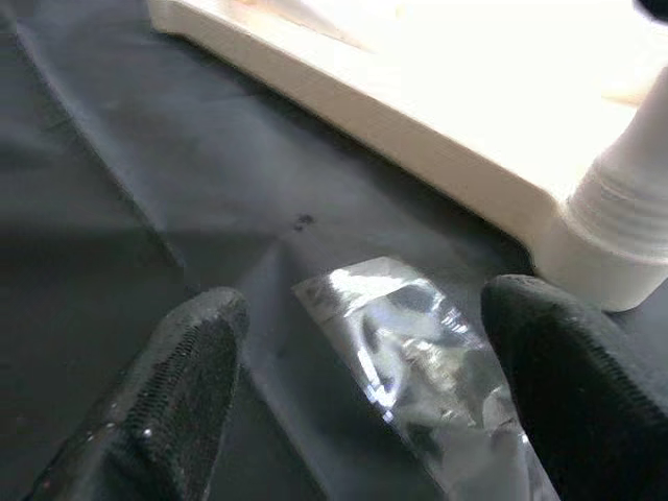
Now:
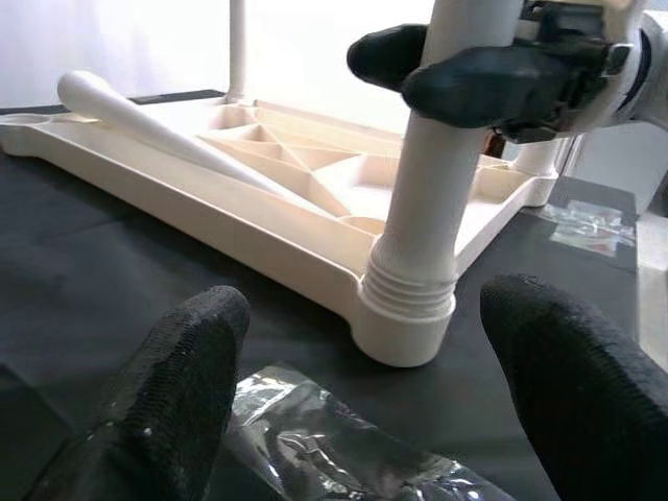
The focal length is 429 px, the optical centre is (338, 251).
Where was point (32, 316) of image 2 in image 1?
[168, 169]
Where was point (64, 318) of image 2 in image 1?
[193, 176]
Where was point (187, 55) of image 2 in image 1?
out of view
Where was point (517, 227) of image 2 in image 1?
out of view
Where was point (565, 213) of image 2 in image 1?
out of view
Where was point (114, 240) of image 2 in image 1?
[249, 110]
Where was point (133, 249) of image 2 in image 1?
[265, 122]
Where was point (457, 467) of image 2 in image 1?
hidden
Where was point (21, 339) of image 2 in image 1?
[156, 188]
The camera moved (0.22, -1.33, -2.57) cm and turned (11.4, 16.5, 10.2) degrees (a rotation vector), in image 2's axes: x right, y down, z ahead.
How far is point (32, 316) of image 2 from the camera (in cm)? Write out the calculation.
In image 1: (168, 169)
Lens distortion: small
Corrected for the turn = (168, 169) rotated by (-11.4, -16.5, -10.2) degrees = (-2, 297)
Shift in x = -2 − 32 = -34 px
Pixels from centre = -2 − 338 = -340 px
Depth = (focal length × move right − pixels from centre × move ahead) ÷ shift = (429 × 0.22 − (-340) × (-2.57)) ÷ (-34) = (94.38 − 873.8) ÷ (-34) = -779.42 ÷ (-34) = 22.9 cm
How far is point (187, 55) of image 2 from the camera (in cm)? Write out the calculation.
In image 1: out of view, so can't triangulate
Depth ≈ 83.7 cm
